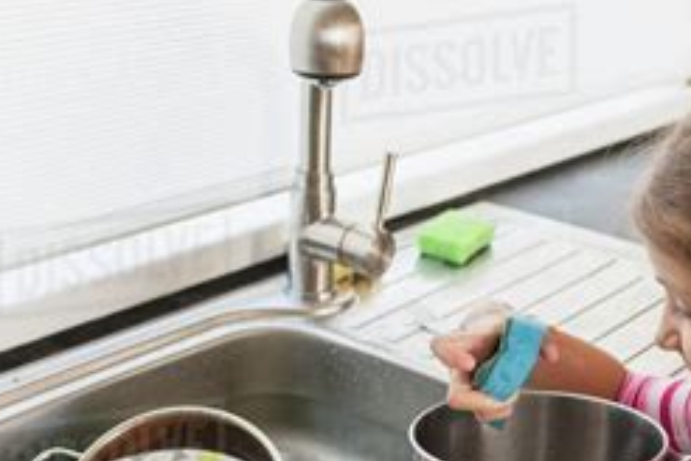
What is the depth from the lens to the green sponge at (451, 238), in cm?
148.3
